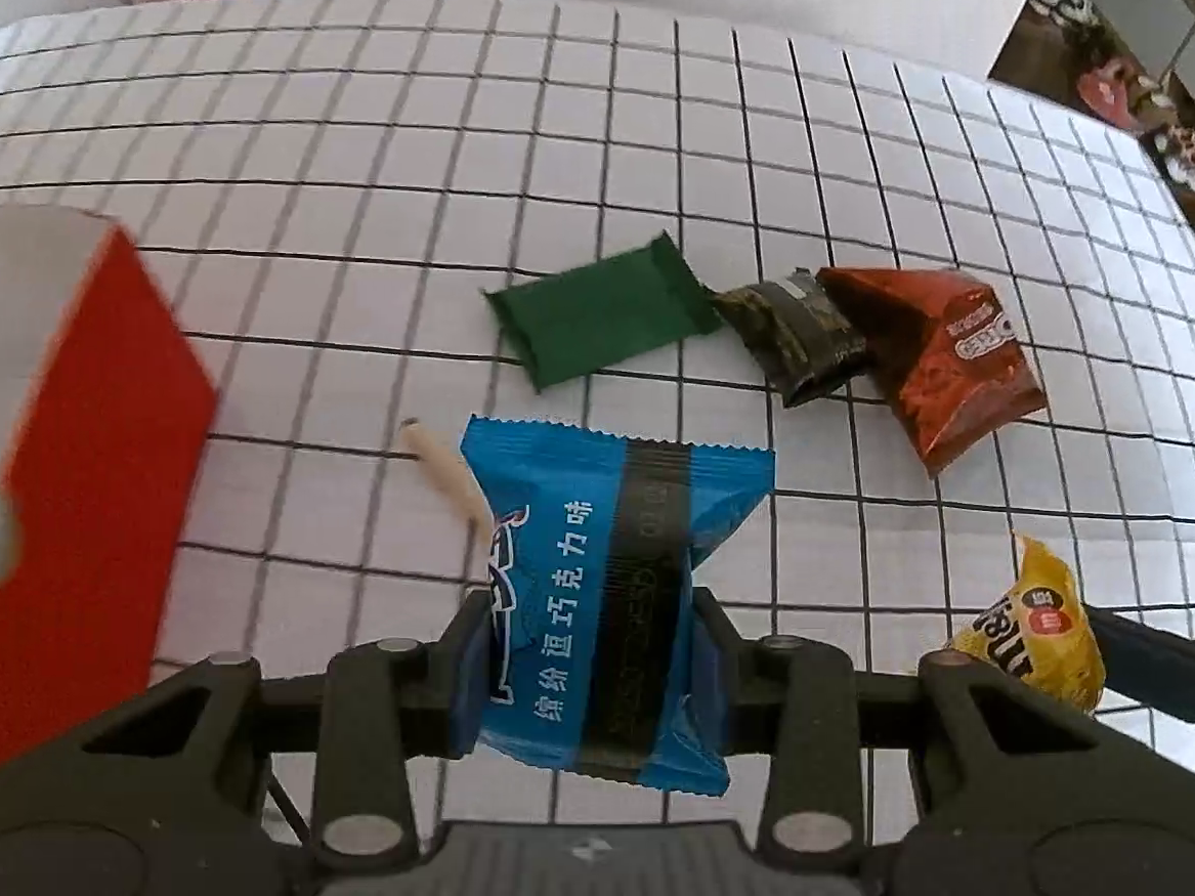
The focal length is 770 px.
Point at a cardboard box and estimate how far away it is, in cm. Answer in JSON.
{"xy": [31, 369], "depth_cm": 17.3}
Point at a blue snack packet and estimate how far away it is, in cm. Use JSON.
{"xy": [605, 526], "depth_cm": 12.8}
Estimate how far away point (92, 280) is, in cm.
18.8
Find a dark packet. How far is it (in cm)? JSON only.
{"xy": [799, 337], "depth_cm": 29.1}
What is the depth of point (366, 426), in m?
0.29
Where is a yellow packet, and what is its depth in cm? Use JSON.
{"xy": [1037, 637], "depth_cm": 14.7}
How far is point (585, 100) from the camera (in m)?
0.39
